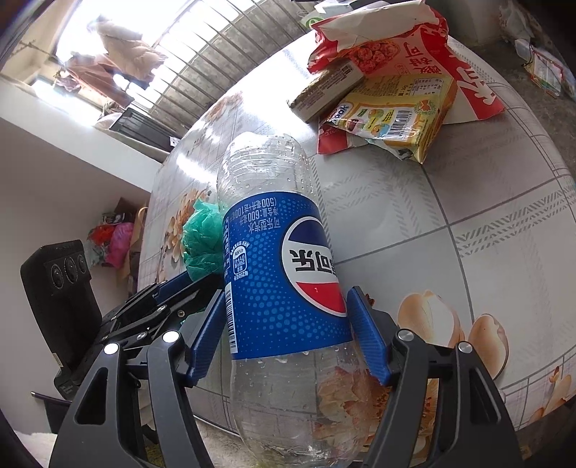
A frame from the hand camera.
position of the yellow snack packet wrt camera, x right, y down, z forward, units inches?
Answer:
(3.1, -3.4, 4.8)
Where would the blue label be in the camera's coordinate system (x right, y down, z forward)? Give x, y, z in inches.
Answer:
(0.0, 1.0, 3.6)
